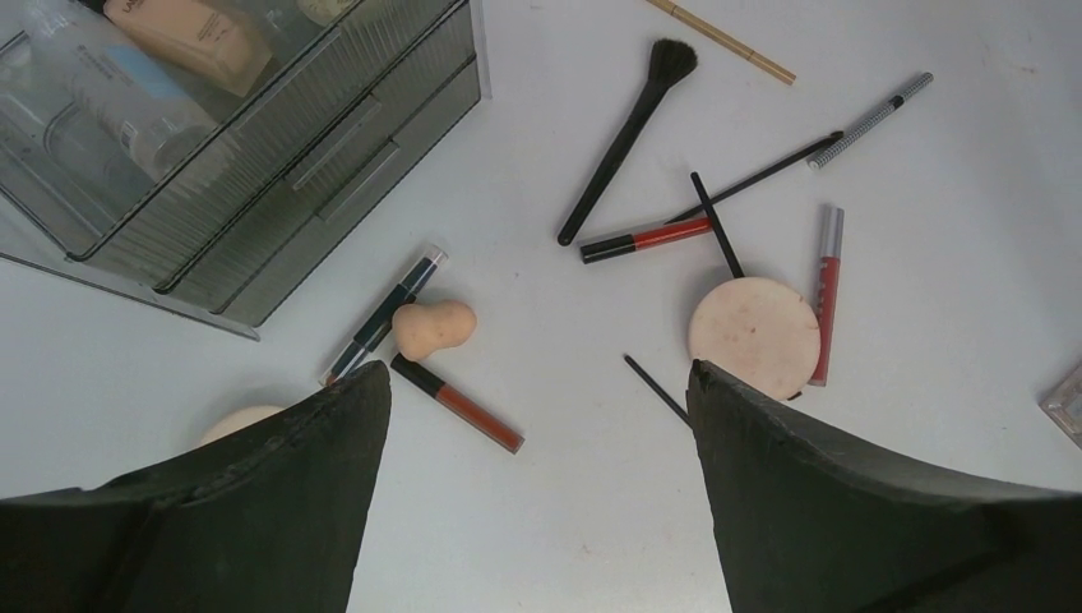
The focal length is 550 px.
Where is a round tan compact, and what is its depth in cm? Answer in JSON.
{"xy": [753, 336], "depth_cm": 37.0}
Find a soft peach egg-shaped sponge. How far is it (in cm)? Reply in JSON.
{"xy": [434, 327], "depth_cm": 35.6}
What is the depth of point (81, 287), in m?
0.386
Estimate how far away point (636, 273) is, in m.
0.400
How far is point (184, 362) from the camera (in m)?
0.377
